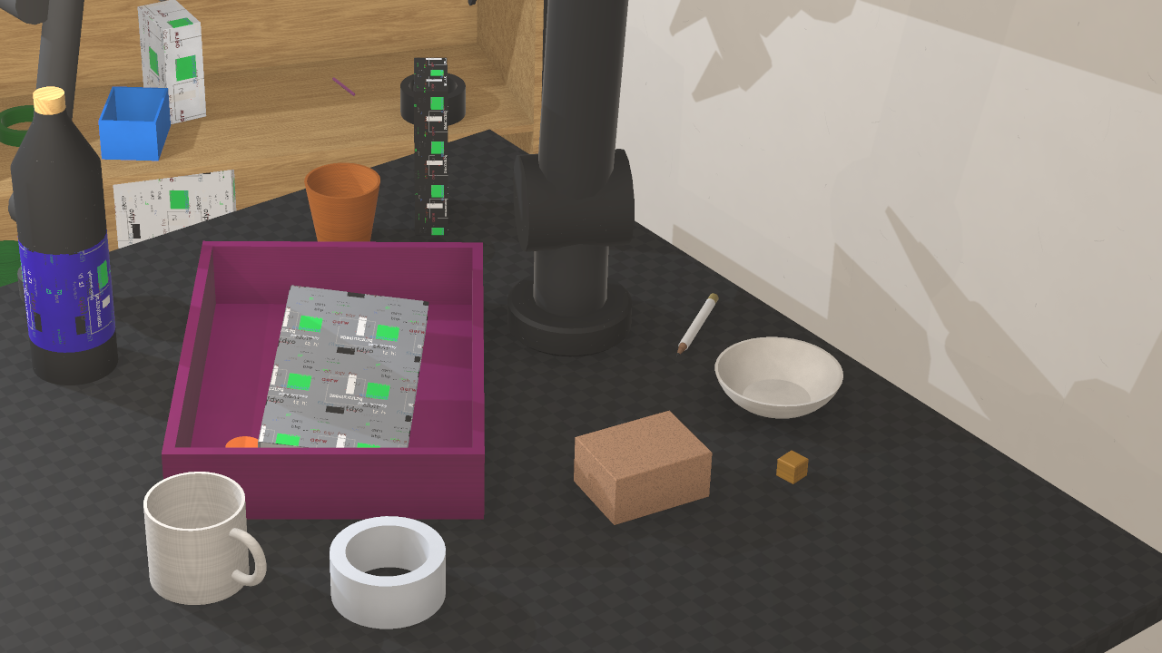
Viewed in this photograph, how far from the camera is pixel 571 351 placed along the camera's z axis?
2494 millimetres

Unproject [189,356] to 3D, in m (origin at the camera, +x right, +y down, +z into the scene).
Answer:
(-0.388, 0.030, 2.342)

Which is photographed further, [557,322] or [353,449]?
[557,322]

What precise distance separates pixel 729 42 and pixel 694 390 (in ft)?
1.872

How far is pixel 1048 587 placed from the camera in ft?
7.177

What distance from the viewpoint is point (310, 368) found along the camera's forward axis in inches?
91.55

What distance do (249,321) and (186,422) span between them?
0.259 metres

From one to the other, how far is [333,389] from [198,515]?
203 millimetres

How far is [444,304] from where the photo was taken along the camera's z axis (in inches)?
101.52

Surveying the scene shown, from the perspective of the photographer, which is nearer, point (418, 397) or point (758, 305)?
point (418, 397)

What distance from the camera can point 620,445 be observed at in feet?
7.448

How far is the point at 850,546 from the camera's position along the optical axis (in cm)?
223.2

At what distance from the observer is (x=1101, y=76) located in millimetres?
2389

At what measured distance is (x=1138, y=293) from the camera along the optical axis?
2441mm

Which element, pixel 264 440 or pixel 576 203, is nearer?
pixel 264 440

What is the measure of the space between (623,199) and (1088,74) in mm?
489

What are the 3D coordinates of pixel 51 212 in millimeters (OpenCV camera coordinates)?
(-520, -112, 2321)

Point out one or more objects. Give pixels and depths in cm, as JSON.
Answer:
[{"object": "cube", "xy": [792, 467], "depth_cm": 230.6}]
